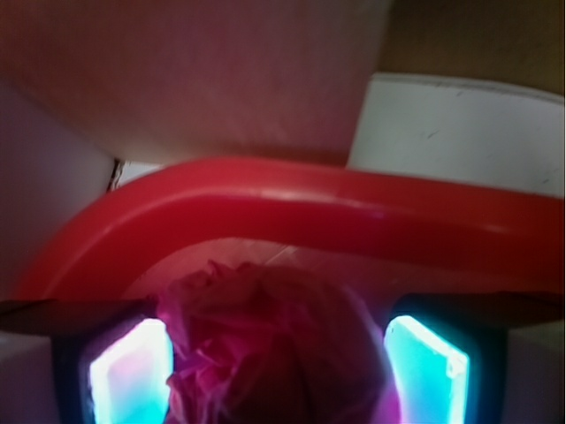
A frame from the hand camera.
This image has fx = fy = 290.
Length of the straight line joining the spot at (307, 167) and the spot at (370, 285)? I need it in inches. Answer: About 1.4 inches.
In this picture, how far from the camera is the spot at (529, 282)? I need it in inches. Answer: About 2.9 inches.
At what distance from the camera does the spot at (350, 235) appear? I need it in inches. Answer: About 2.8 inches.
